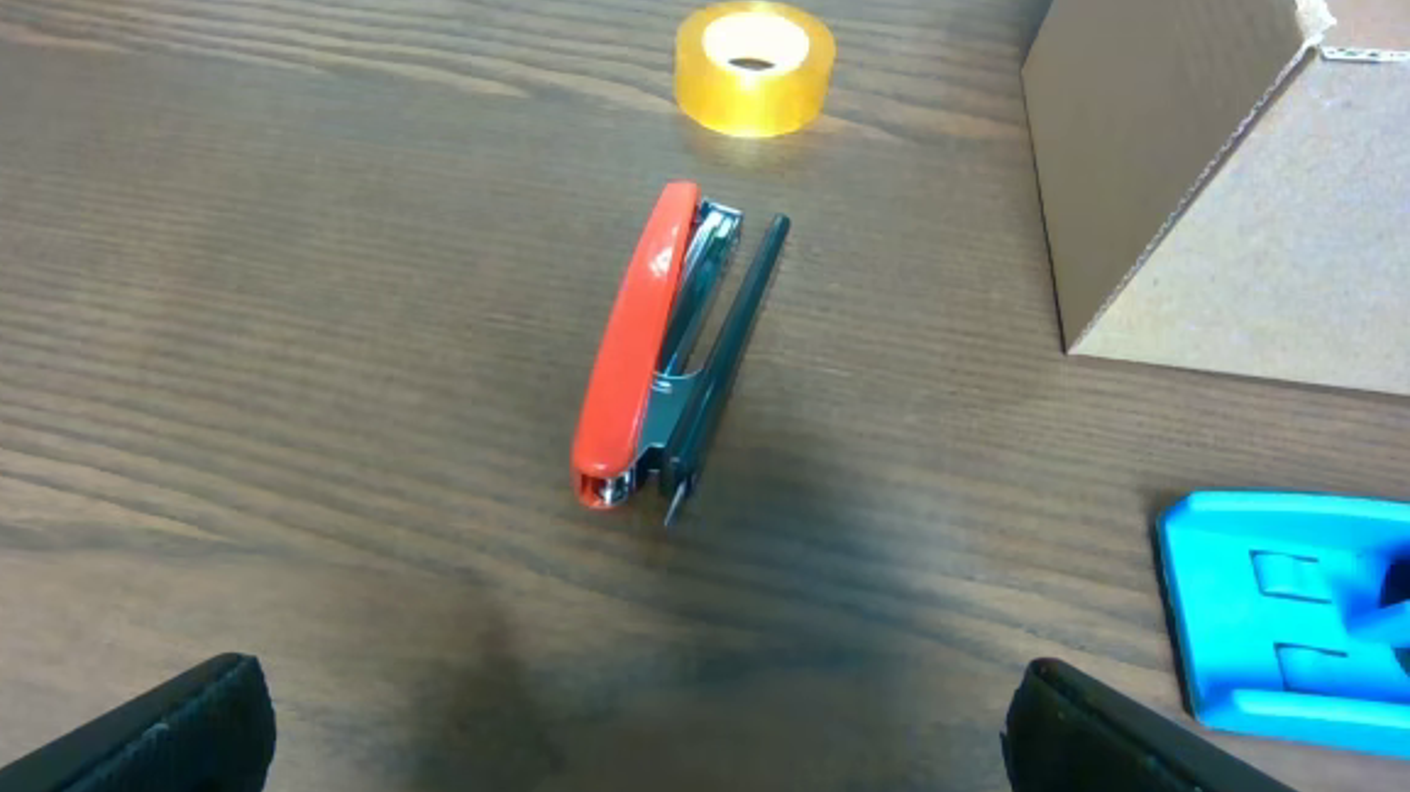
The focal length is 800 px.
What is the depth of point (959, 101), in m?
0.29
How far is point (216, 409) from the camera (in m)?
0.22
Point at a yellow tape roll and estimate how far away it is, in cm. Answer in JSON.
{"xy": [756, 47], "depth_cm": 28.2}
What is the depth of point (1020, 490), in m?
0.21
